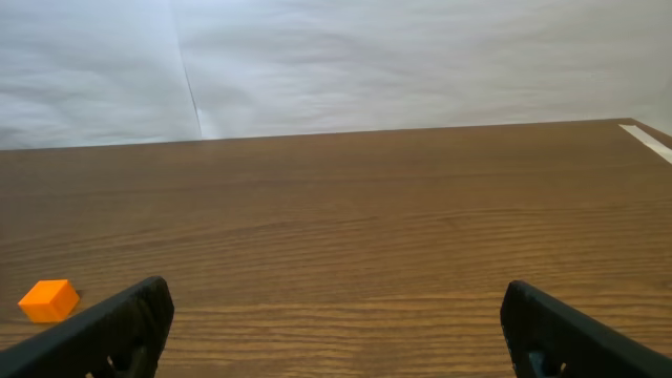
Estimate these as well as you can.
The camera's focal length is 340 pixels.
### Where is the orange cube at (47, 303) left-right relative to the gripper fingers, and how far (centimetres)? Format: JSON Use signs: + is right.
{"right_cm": -25.2}

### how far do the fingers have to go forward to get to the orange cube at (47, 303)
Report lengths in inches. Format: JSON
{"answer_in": 5.4}

